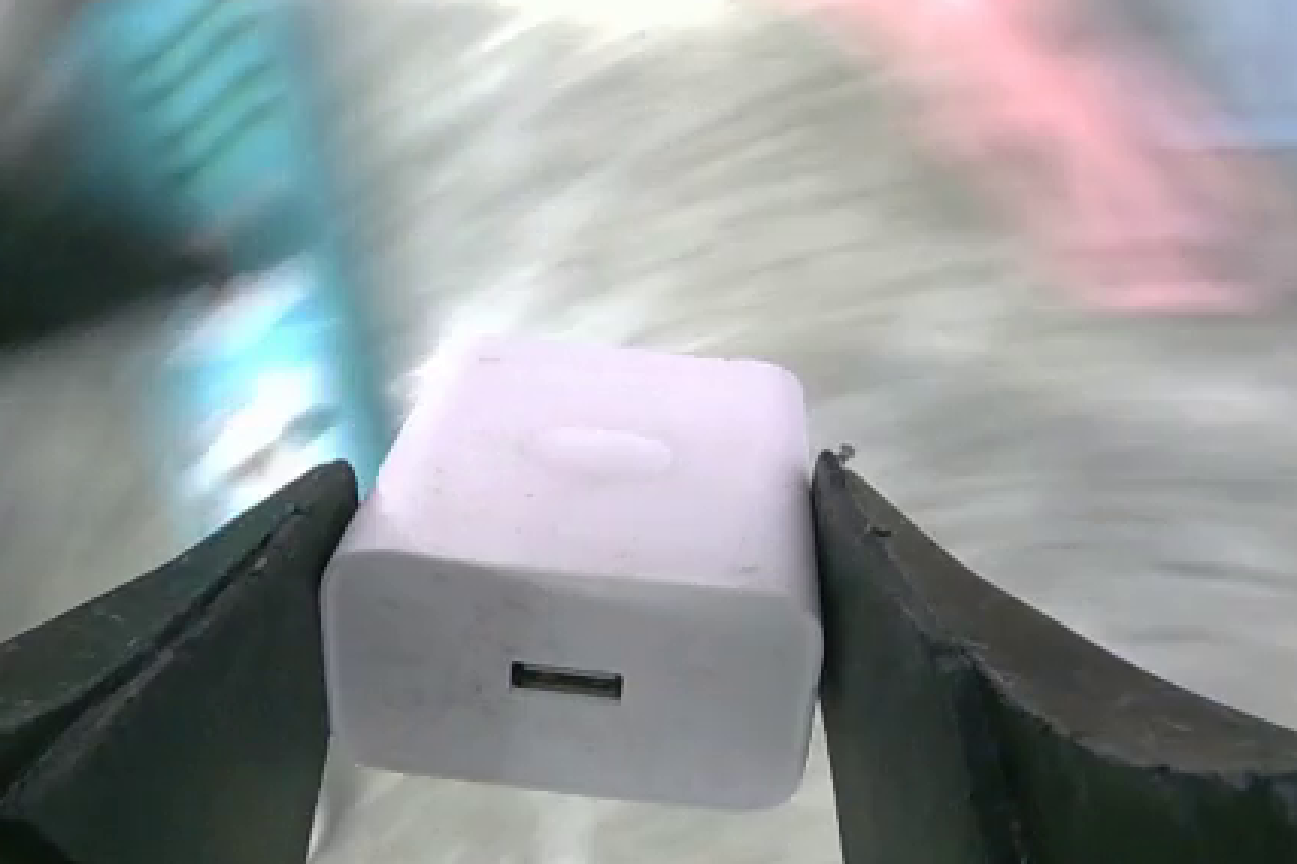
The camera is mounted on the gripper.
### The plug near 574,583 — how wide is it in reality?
49 millimeters

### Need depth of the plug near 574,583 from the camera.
121 millimeters

